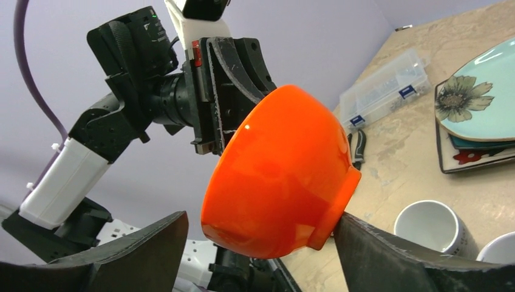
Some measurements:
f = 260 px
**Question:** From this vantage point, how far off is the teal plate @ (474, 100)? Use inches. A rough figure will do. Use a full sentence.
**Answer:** The teal plate @ (474, 100) has a depth from the camera of 16 in.

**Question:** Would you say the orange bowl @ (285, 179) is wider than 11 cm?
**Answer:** no

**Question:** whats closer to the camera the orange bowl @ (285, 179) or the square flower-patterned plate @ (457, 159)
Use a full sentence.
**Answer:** For the orange bowl @ (285, 179) versus the square flower-patterned plate @ (457, 159), closer to the camera is the orange bowl.

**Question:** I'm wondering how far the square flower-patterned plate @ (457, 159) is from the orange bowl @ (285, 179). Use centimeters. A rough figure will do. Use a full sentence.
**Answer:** The estimated distance from the square flower-patterned plate @ (457, 159) to the orange bowl @ (285, 179) is 38 cm.

